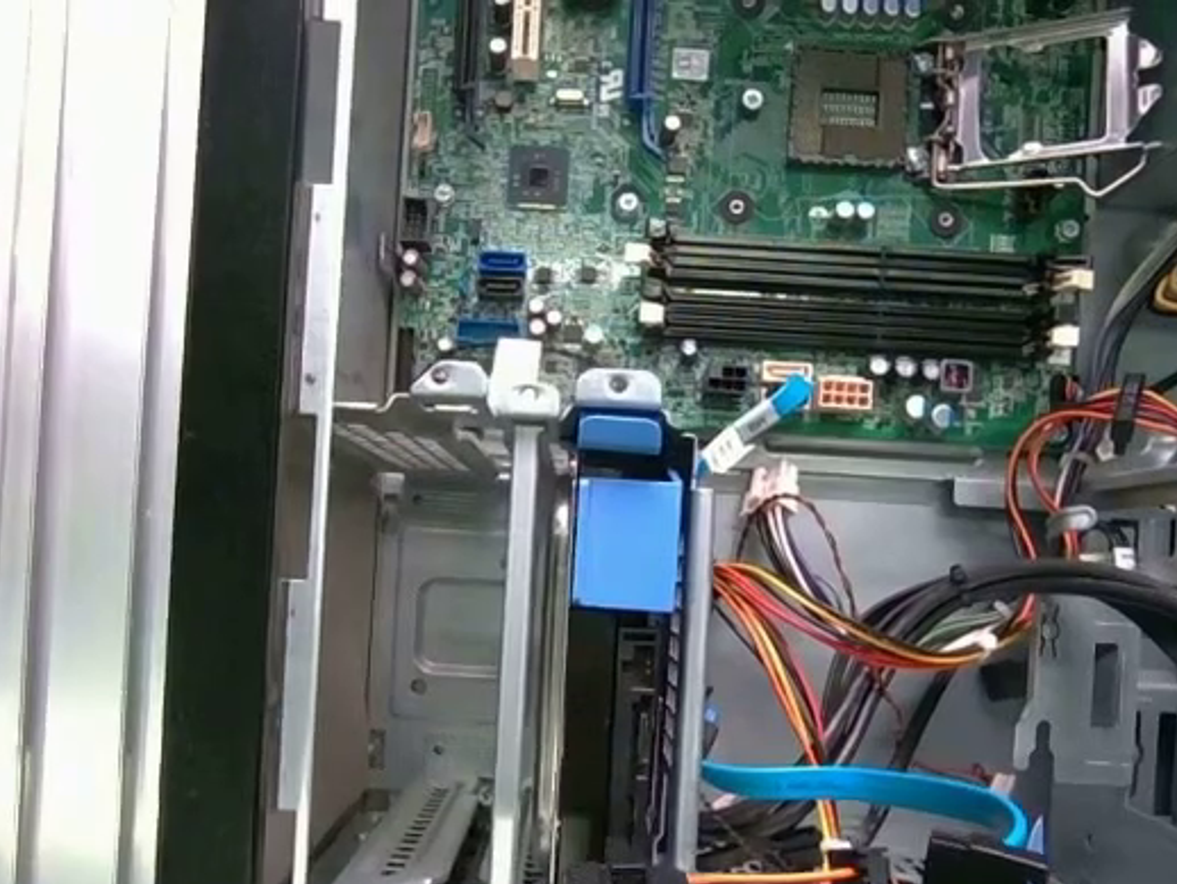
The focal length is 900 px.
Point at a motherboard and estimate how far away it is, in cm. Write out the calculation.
Position in the image: (675, 192)
Edges: (402, 208), (1081, 224)
Size in pixels = sqrt((1081 - 402)**2 + (224 - 208)**2) = 679 px
True size ~ 24.0 cm
Depth = focal length * true size / size in pixels = 900 * 24.0 / 679 = 31.8 cm
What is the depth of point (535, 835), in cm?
18.9
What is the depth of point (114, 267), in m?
0.341
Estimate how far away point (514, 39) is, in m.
0.305
